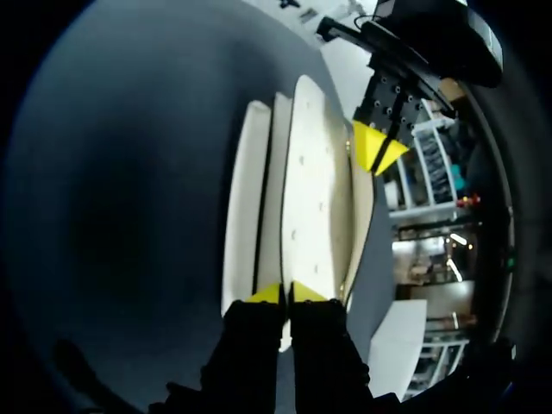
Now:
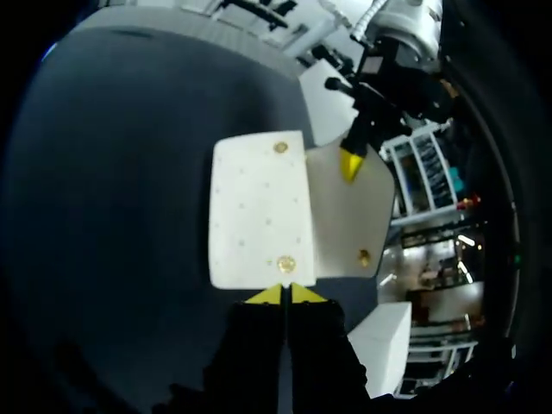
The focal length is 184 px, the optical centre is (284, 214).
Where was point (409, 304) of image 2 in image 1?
[423, 303]
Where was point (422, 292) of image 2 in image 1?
[412, 287]
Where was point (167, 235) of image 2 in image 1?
[150, 218]
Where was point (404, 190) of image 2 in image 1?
[404, 182]
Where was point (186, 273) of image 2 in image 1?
[188, 292]
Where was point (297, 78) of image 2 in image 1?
[318, 49]
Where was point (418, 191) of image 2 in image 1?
[415, 185]
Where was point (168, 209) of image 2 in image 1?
[155, 167]
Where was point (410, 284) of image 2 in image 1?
[399, 277]
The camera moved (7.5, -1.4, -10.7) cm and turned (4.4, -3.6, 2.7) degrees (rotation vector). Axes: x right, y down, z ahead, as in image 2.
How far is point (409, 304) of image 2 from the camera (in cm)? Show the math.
In image 1: (423, 303)
Lens distortion: too large to triangulate
Depth by eye: about 52.8 cm
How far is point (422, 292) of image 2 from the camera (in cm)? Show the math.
In image 1: (412, 287)
Lens distortion: too large to triangulate
Depth by eye: about 302.2 cm
